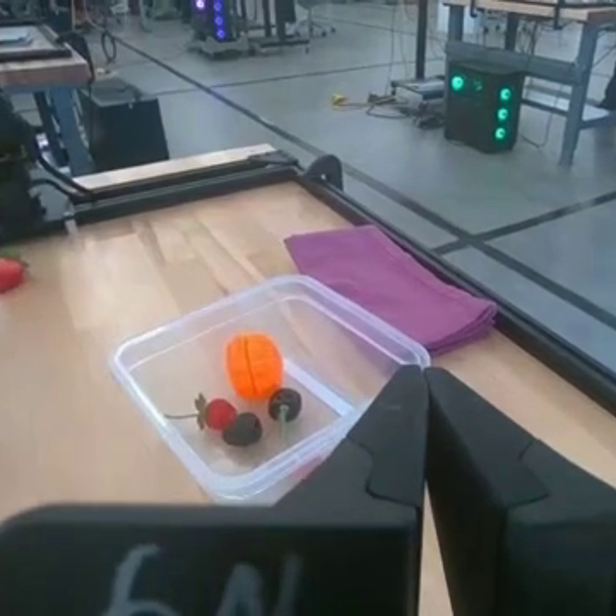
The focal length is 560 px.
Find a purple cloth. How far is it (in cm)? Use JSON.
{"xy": [353, 259], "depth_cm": 59.9}
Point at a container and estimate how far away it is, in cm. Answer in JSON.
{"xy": [343, 349], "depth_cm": 47.5}
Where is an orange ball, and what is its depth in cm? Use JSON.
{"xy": [255, 360], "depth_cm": 41.4}
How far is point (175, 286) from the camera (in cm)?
58.2
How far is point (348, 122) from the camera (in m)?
4.055
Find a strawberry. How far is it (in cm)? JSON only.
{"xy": [216, 413], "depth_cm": 39.6}
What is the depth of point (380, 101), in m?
4.329
